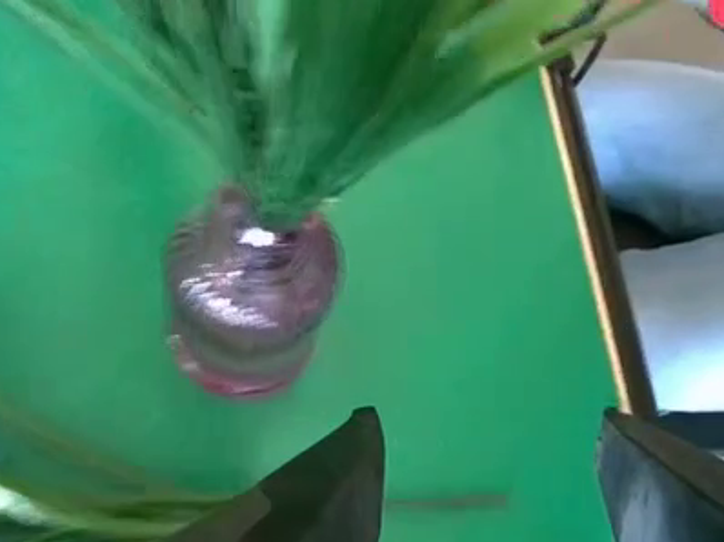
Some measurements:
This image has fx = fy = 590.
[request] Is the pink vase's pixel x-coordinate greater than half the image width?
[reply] no
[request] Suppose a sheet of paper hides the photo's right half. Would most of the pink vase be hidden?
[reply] no
